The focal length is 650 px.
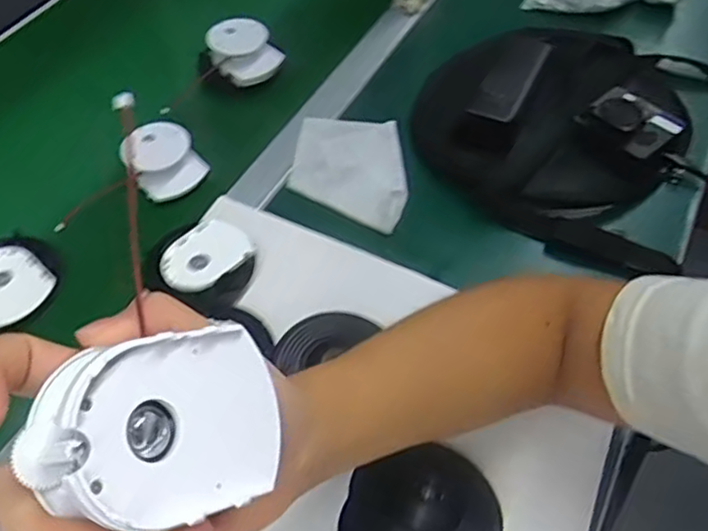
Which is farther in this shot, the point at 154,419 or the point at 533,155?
the point at 533,155

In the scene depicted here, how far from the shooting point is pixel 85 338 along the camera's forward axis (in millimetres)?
227

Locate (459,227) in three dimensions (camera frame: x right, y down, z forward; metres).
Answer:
(0.095, -0.035, 0.602)

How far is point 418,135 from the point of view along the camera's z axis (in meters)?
0.631

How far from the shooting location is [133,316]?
8.89 inches

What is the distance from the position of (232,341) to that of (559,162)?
47.5 cm

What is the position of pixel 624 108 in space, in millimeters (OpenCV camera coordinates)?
(258, -151, 639)

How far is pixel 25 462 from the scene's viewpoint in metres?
0.199

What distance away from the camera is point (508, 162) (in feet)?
2.064

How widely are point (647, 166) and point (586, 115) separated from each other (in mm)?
74

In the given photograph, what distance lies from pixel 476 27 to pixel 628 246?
15.05 inches

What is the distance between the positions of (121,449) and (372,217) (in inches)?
16.67

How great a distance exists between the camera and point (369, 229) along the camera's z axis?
593mm

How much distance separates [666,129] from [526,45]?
0.163 metres

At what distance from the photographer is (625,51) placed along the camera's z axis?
0.738 meters

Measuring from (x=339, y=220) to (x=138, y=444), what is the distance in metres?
0.405

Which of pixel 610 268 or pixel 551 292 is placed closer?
pixel 551 292

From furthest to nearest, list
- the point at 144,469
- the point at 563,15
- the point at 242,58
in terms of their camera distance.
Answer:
the point at 563,15
the point at 242,58
the point at 144,469

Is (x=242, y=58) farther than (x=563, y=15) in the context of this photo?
No

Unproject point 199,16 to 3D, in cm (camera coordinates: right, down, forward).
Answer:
(-29.0, -47.0, 118.6)

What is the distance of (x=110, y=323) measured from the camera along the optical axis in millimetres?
227

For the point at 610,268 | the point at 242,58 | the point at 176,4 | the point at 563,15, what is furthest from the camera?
the point at 176,4

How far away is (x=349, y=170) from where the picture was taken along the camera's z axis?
635mm
